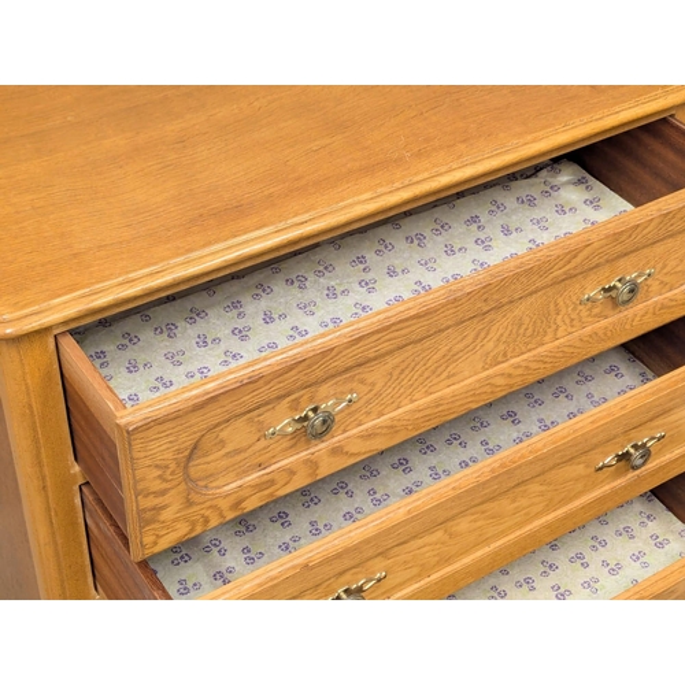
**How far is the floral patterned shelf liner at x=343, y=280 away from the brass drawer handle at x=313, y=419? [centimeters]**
I get 25.8 centimeters.

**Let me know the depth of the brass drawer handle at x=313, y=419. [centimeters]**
Estimated at 194.4 centimeters.

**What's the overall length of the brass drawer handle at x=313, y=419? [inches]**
Roughly 4.0 inches at its longest.

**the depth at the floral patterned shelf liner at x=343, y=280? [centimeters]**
That's 215.3 centimeters.

